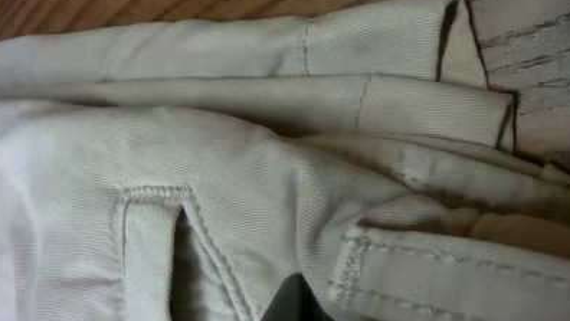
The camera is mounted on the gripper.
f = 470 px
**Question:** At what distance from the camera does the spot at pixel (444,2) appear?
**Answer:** 3.3 inches.

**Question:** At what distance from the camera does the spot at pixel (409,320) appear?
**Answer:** 3.0 inches.

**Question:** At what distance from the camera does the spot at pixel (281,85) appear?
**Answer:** 4.3 inches.

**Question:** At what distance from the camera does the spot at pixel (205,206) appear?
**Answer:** 4.6 inches.

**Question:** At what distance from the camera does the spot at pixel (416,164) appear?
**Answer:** 3.5 inches.

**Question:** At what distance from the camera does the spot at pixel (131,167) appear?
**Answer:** 5.0 inches.

